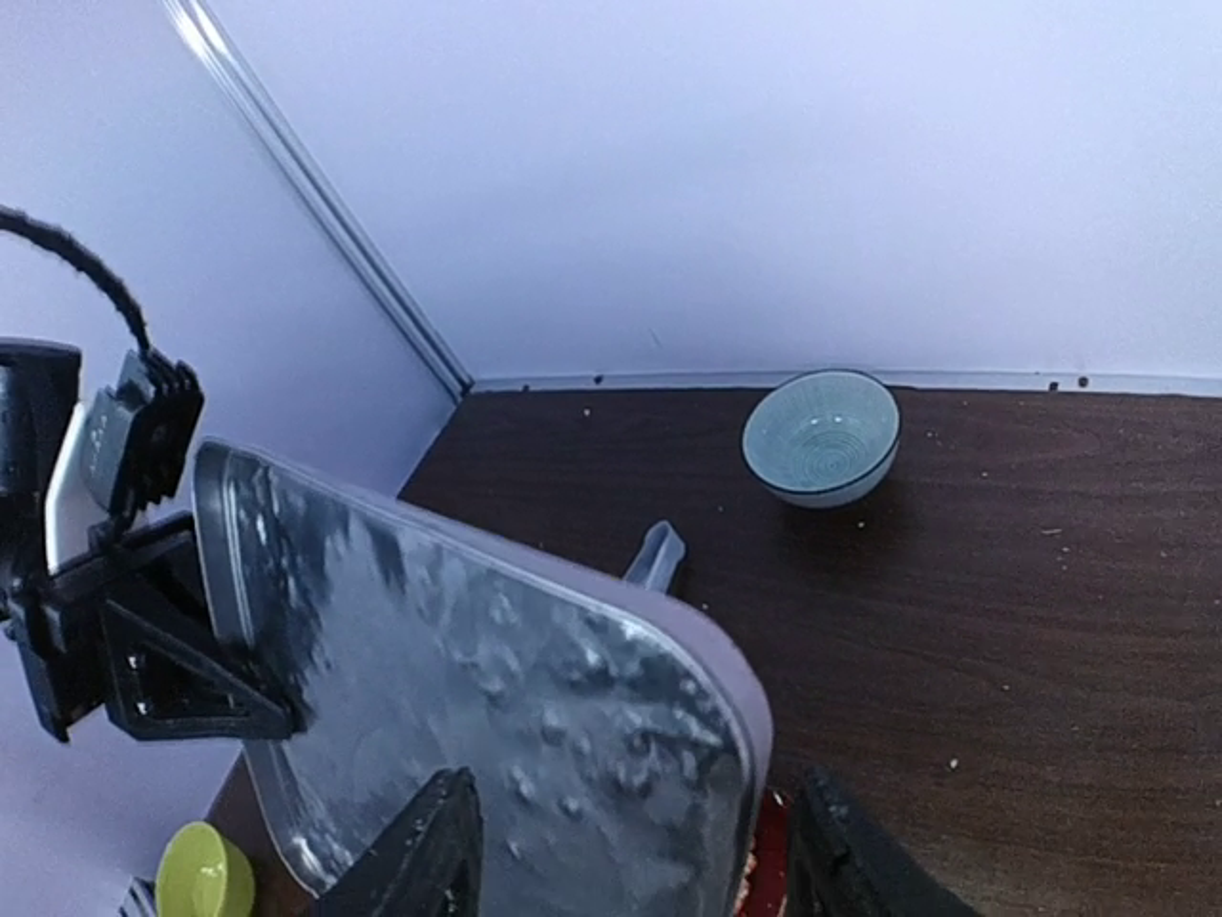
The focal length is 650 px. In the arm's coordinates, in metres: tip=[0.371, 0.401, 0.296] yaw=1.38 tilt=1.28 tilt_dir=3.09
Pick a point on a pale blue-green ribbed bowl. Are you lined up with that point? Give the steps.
Pale blue-green ribbed bowl: at (821, 440)
Where the gripper would land if lowered straight down: (630, 801)
Offset right in the picture ≈ 0.045 m
Offset up in the picture ≈ 0.313 m
Picture right, in the arm's axes = (cos(yaw), sin(yaw)) = (cos(1.38), sin(1.38)) = (0.190, 0.982)
Picture up, in the arm's axes = (-sin(yaw), cos(yaw)) = (-0.982, 0.190)
Move = offset right × picture right + offset up × picture up = 0.045 × (0.190, 0.982) + 0.313 × (-0.982, 0.190) = (-0.299, 0.104) m
New position = tip + move = (0.371, 0.401) + (-0.299, 0.104) = (0.072, 0.505) m
Distance to move = √((-0.299)² + 0.104²) = 0.317 m
Lined up (within 0.02 m)? 0.317 ≥ 0.02, so no
